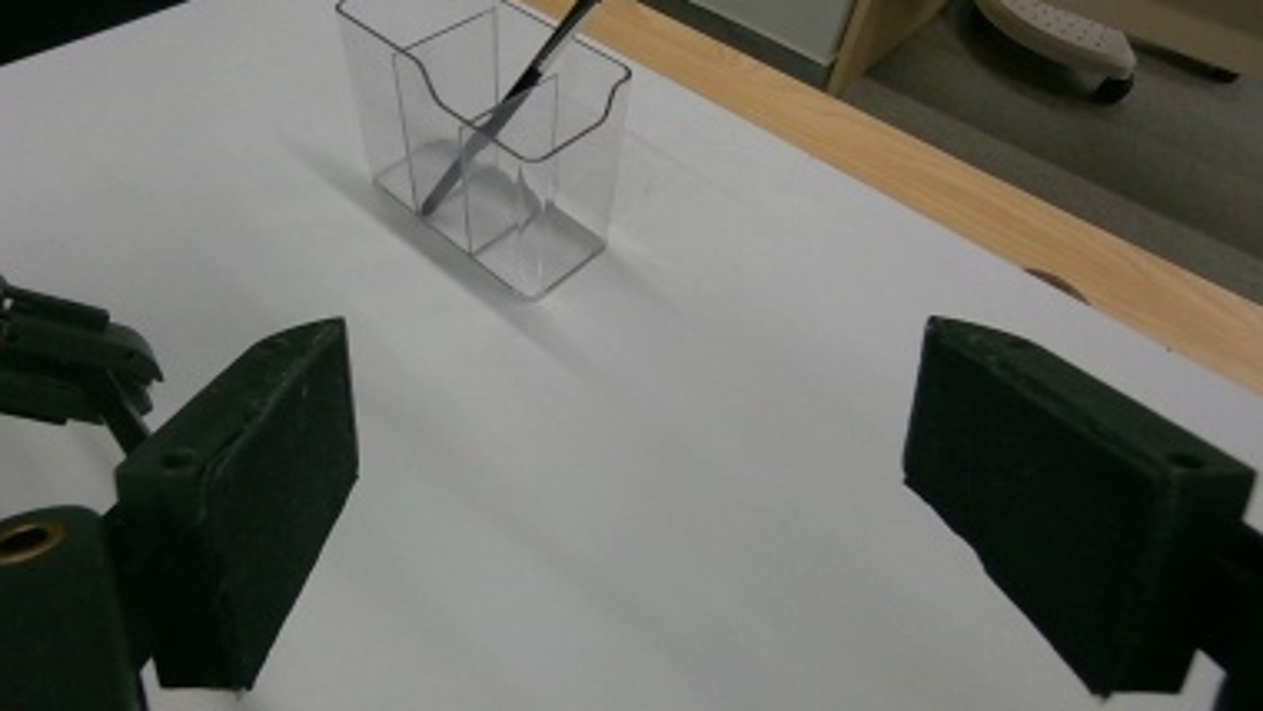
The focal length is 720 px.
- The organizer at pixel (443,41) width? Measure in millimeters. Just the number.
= 137
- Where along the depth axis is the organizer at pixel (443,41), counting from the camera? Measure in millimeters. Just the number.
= 321
